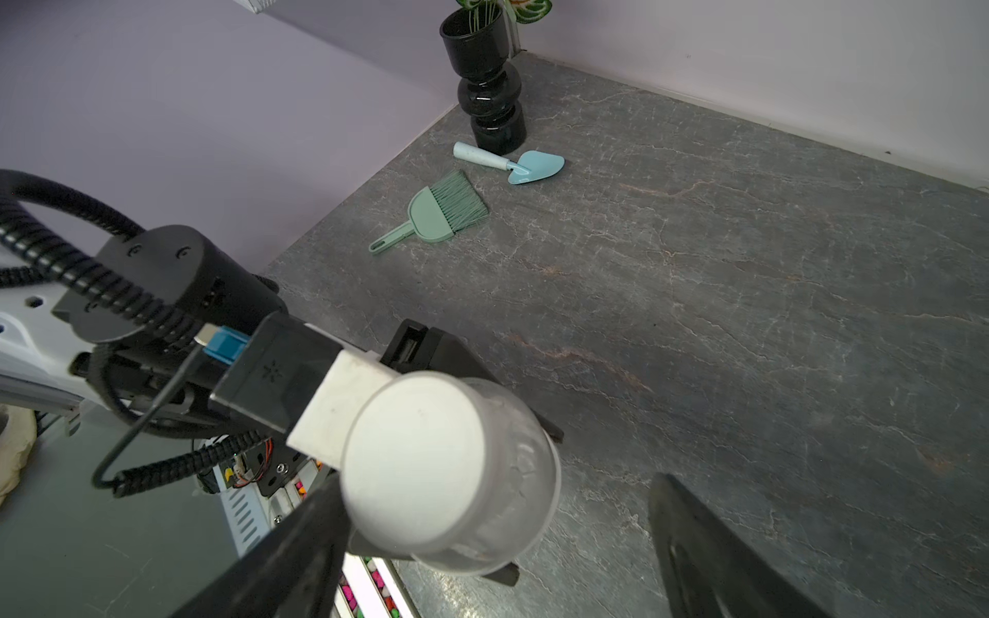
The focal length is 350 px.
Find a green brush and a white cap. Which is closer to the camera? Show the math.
Green brush: at (448, 207), depth ≈ 56.1 cm
White cap: at (417, 451), depth ≈ 8.7 cm
Compare the depths: 8.7 < 56.1
Answer: white cap
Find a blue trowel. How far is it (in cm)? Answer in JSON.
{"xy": [537, 166], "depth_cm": 55.2}
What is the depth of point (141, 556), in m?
0.410
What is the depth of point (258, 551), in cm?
6.7
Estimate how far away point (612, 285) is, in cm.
43.5
